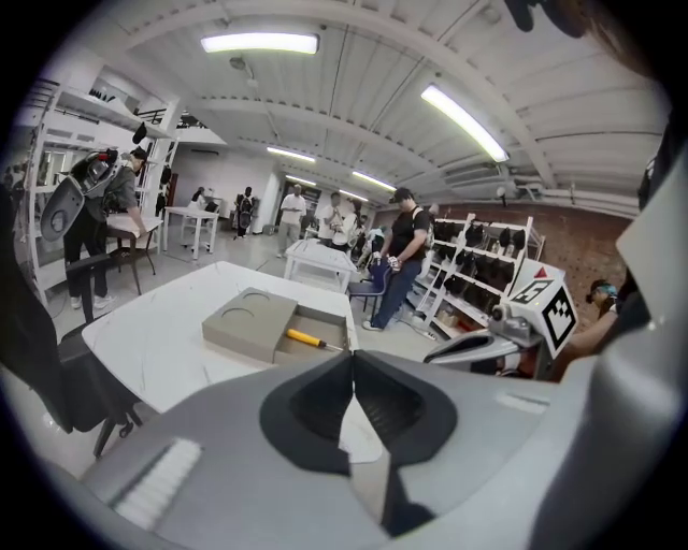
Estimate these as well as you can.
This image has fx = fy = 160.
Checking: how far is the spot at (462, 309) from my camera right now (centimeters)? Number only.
200.0
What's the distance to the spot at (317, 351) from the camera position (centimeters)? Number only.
40.3
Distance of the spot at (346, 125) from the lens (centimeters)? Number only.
218.0
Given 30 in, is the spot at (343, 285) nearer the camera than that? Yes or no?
no
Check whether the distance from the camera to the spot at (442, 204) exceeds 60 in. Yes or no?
yes
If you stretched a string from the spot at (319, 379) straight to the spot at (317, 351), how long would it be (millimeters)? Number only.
371
